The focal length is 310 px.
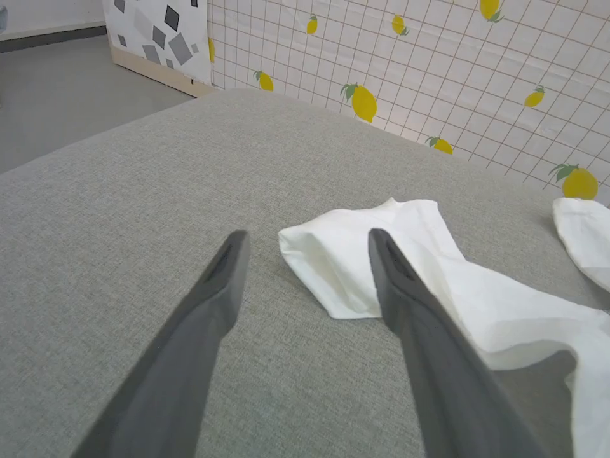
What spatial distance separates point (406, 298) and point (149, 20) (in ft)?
4.512

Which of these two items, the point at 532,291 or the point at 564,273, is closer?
the point at 532,291

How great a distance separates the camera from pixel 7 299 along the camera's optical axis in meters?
0.168

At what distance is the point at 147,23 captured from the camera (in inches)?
42.01

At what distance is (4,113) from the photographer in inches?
36.57

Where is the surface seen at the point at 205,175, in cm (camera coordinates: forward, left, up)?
(26.7, 8.7, 4.7)

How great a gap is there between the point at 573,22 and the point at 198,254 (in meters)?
0.865

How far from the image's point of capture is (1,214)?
0.212 metres

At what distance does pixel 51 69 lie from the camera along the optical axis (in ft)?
3.912

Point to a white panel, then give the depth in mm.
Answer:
(158, 32), 1071 mm

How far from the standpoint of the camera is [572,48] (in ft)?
2.075

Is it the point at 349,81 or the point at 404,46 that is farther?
the point at 349,81

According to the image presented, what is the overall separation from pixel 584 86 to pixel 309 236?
83.6cm

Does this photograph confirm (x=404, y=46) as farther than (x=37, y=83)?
No

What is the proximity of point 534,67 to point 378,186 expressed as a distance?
2.213 feet

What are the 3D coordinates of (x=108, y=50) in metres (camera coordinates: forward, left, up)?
(1.421, 0.953, 0.865)

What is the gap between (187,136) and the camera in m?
0.318

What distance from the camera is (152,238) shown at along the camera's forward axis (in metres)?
0.208
